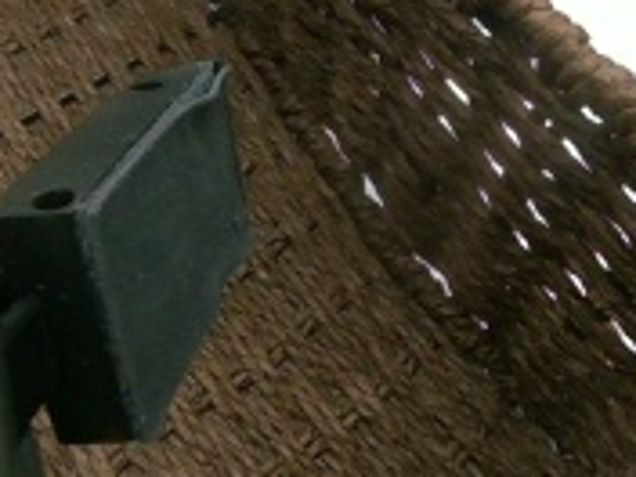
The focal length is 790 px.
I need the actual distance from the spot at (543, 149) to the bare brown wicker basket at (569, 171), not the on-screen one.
Approximately 0.7 cm.

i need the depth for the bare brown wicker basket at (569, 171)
I'd estimate 13.9 cm.

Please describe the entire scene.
A brown woven container fills most of the view, with light showing through the gaps in its side and a thick rim at the upper right. A dark, block-shaped gripper finger extends in from the left. A bright white area is visible beyond the rim in the upper right corner.

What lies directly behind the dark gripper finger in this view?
A brown woven surface

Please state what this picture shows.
The picture shows a close view of a brown woven surface resembling the inside of a wicker basket, with a dark gripper finger at the left.

